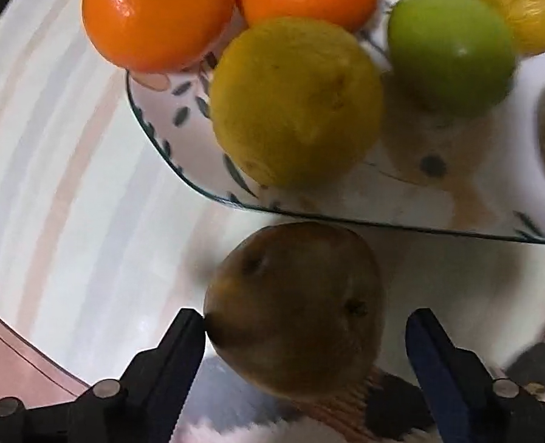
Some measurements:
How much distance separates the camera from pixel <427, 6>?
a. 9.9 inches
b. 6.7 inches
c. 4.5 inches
c. 4.5 inches
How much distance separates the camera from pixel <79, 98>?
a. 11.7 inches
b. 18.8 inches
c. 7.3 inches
c. 7.3 inches
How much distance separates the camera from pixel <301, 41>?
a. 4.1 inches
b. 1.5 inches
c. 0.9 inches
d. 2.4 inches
a. 4.1 inches
